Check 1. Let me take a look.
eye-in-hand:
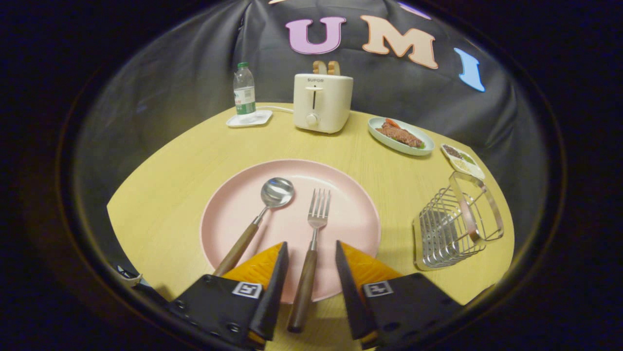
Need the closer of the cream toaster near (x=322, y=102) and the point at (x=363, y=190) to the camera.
The point at (x=363, y=190)
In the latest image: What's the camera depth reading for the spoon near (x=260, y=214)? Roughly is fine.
179mm
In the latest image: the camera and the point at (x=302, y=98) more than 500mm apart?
Nope
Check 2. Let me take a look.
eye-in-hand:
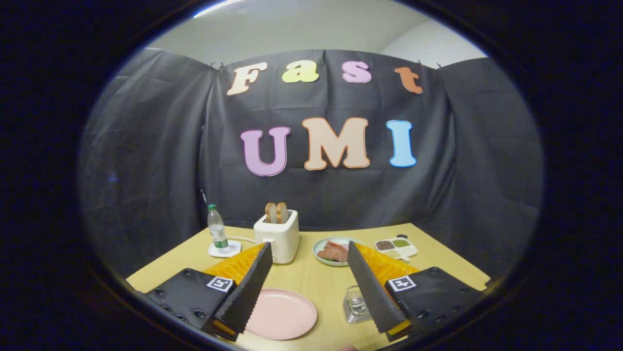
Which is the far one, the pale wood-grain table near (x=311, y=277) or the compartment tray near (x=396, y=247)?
The compartment tray
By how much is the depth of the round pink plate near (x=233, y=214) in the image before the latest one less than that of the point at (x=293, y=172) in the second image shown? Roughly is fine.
634mm
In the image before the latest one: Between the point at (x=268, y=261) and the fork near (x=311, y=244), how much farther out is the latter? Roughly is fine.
49mm
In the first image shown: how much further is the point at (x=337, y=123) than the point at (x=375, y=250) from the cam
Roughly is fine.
215mm
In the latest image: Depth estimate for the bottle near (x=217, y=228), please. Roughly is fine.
480mm
